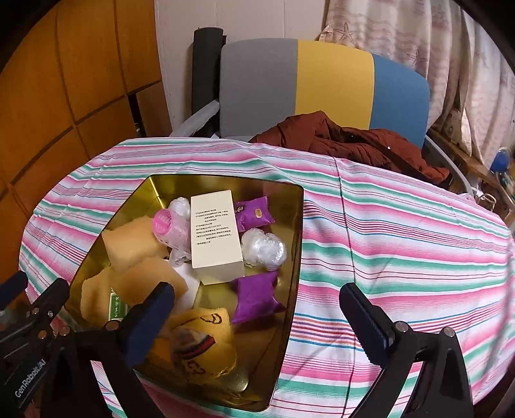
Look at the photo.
Question: Would you say the yellow sock is closer to the viewer than the striped cloth seen at (403, 243), or farther from the viewer?
a) closer
b) farther
Answer: a

Question: Where the cream box seen at (216, 238) is the reference, is the striped cloth seen at (403, 243) right or left of it in the photo?
a) right
b) left
Answer: a

Question: Going by the photo, to move the striped cloth seen at (403, 243) to where the yellow sock is, would you go right or left?
a) left
b) right
Answer: a

Question: Is the cream box seen at (216, 238) under 0.1m across?
a) Yes
b) No
Answer: a

